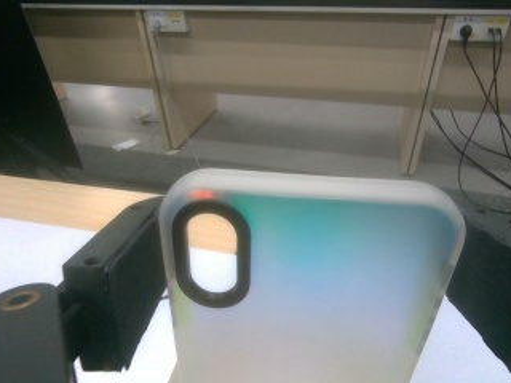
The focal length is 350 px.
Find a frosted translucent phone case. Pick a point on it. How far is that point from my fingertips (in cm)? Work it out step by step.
Where the fingertips would meet: at (297, 212), depth ≈ 11.2 cm
Frosted translucent phone case: at (355, 243), depth ≈ 7.7 cm
Ahead = object depth - fingertip depth = 7.7 - 11.2 = -3.5 cm
Right of the fingertips ≈ 1.0 cm
Down from the fingertips ≈ 0.5 cm
Total distance = √(ahead² + right² + down²) = √((-3.5)² + 1.0² + 0.5²) = 3.7 cm
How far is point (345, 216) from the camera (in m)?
0.074
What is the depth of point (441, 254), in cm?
7.7
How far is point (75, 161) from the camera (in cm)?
143.1
